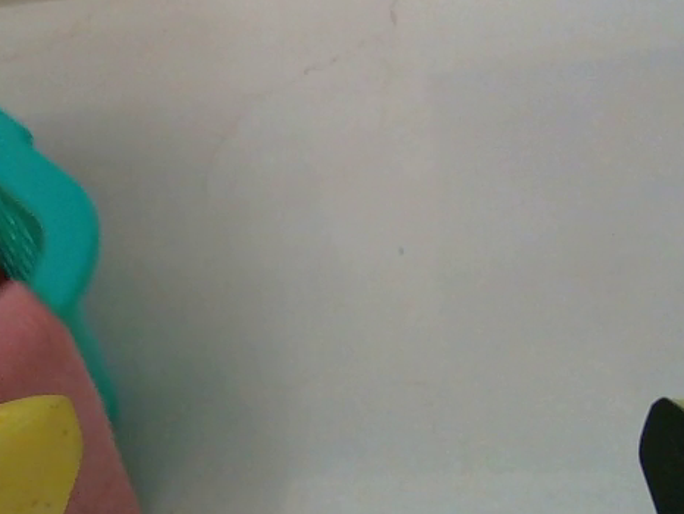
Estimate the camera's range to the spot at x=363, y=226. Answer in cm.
26 centimetres
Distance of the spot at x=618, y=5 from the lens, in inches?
13 inches
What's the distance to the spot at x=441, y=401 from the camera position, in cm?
21 centimetres
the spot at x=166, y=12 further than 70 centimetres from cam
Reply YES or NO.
NO
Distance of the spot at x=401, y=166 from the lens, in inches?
11 inches
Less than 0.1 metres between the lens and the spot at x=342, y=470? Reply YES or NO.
NO
